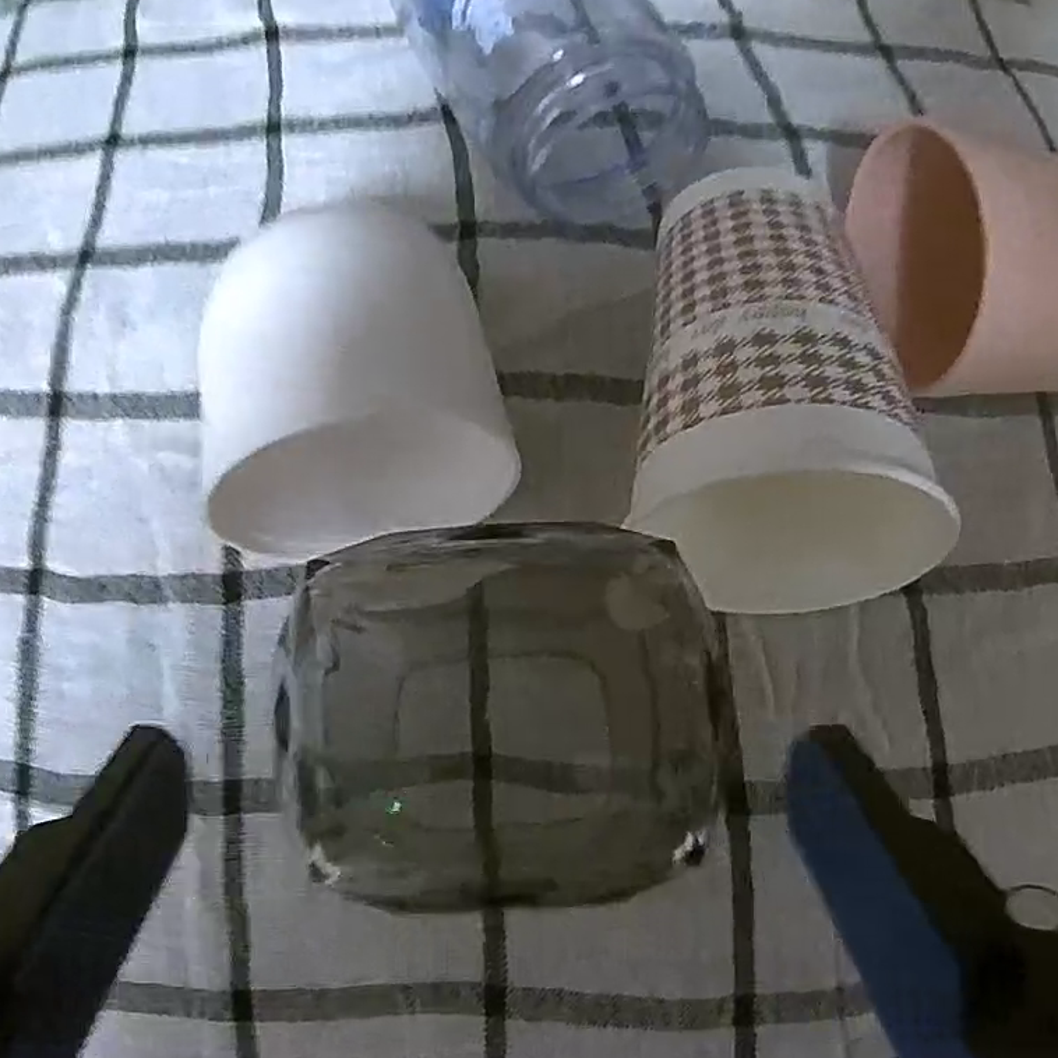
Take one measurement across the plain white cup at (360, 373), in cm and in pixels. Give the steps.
Real size: about 6.1 cm
Edges: (201, 407), (485, 347)
Apparent size = sqrt((485 - 201)^2 + (407 - 347)^2) = 290 px
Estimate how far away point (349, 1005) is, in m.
0.175
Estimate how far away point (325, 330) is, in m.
0.163
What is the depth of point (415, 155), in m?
0.258
